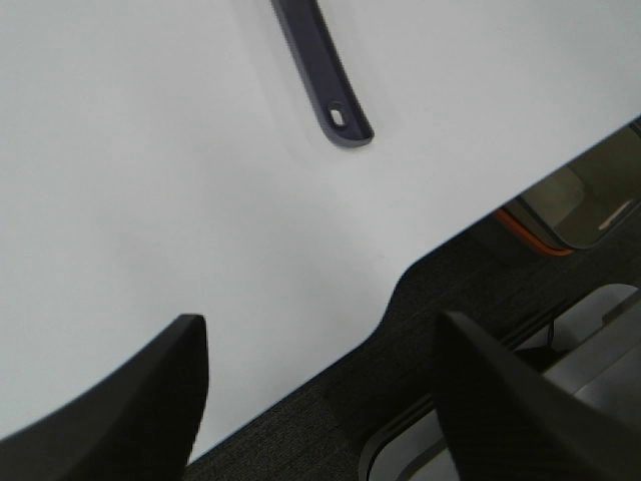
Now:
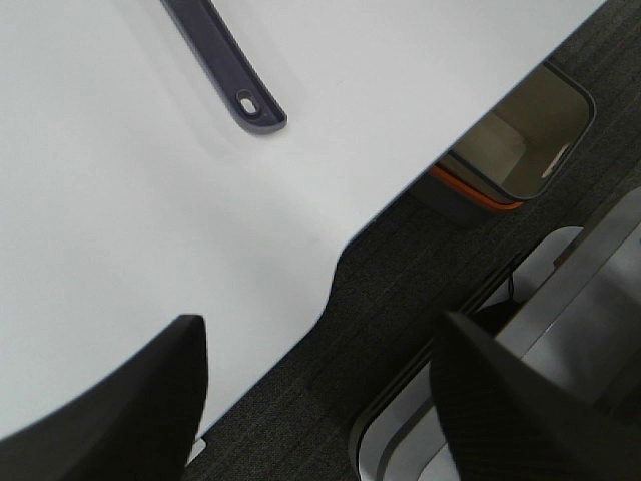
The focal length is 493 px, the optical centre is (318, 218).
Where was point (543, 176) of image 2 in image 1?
[600, 228]
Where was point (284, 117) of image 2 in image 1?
[371, 134]
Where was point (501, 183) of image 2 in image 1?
[554, 228]
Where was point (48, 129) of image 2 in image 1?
[148, 110]
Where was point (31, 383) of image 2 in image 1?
[97, 345]
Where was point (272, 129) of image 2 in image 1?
[357, 144]
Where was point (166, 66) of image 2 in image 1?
[265, 67]
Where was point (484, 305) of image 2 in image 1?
[521, 346]
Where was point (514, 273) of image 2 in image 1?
[556, 320]
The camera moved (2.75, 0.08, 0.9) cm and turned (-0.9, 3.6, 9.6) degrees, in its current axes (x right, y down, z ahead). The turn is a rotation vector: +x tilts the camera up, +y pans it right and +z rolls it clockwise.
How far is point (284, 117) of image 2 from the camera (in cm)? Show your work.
In image 1: (371, 134)
Lens distortion: small
With the camera's turn undone = (371, 134) rotated by (0.9, -3.6, -9.6) degrees = (325, 121)
Shift in x = 325 - 284 = 41 px
Pixels from centre = 325 - 318 = 7 px
Depth = (focal length × move right - pixels from centre × move ahead) / shift = (493 × 2.75 - 7 × 0.9) / 41 = (1355.75 - 6.3) / 41 = 1349.45 / 41 = 32.9 cm
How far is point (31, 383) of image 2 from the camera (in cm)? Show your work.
In image 1: (97, 345)
Lens distortion: small
With the camera's turn undone = (97, 345) rotated by (0.9, -3.6, -9.6) degrees = (85, 379)
Shift in x = 85 - 31 = 54 px
Pixels from centre = 85 - 318 = -233 px
Depth = (focal length × move right - pixels from centre × move ahead) / shift = (493 × 2.75 - (-233) × 0.9) / 54 = (1355.75 - (-209.7)) / 54 = 1565.45 / 54 = 29.0 cm
